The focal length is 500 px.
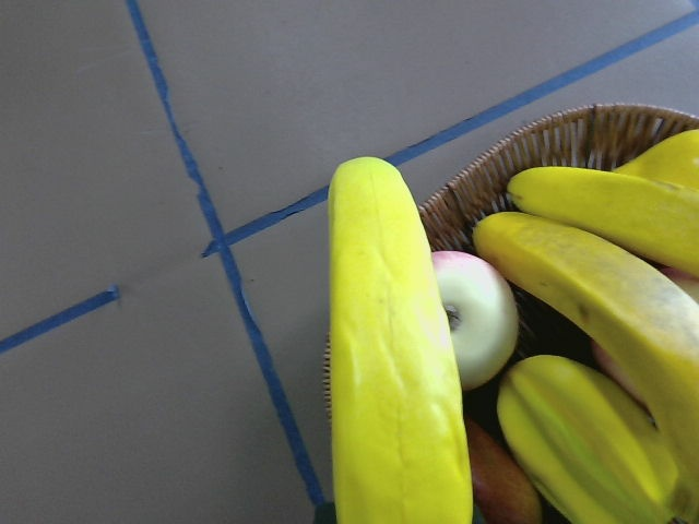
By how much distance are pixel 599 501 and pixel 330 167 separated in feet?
0.895

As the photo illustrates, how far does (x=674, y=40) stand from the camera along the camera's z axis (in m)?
0.370

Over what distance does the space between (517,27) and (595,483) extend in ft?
1.064

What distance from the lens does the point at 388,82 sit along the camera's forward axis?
396 millimetres

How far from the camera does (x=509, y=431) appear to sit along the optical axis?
276mm

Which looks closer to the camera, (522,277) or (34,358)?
(522,277)

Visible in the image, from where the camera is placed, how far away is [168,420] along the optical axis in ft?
1.188

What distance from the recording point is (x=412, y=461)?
0.437 feet

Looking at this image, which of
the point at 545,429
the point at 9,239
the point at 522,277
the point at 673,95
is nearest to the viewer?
the point at 545,429

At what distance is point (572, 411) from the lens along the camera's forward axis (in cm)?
24.7

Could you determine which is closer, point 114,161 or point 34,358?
point 34,358

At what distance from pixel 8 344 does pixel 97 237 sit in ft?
0.354

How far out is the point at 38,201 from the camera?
42.1cm

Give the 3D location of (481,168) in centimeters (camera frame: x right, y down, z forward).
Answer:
(8.3, -5.9, 32.2)

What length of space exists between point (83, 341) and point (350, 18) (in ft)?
1.092

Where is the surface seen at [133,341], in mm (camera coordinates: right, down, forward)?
(-163, 61, 380)

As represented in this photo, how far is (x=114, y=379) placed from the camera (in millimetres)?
376

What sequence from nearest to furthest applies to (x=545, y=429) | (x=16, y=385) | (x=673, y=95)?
(x=545, y=429) < (x=673, y=95) < (x=16, y=385)

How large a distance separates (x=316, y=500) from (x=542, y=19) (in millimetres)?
389

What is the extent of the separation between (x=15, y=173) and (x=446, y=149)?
0.362 meters

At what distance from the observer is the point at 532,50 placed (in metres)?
0.384

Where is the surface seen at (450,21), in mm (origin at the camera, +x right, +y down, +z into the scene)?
(79, -190, 401)

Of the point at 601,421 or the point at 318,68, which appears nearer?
the point at 601,421
